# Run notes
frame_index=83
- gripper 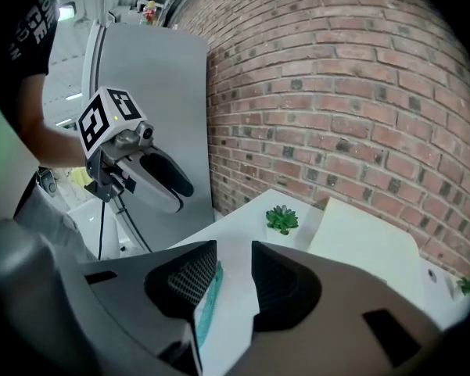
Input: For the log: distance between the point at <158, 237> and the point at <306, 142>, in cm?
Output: 87cm
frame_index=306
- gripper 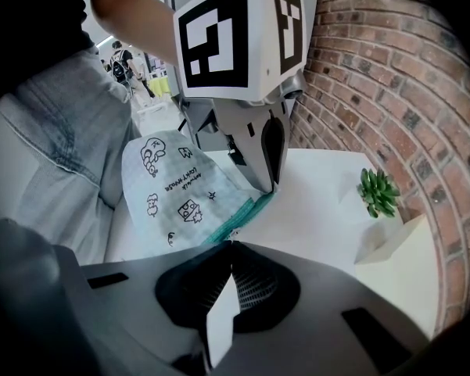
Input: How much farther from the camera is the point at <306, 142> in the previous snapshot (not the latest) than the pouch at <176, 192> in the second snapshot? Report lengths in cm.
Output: 22cm
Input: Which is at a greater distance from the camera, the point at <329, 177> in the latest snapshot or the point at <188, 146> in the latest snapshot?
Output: The point at <329, 177> in the latest snapshot
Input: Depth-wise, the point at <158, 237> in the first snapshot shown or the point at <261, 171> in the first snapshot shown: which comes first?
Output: The point at <261, 171> in the first snapshot shown
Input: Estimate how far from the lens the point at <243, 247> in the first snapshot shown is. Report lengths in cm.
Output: 26cm
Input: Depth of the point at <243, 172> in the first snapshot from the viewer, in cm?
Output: 61cm
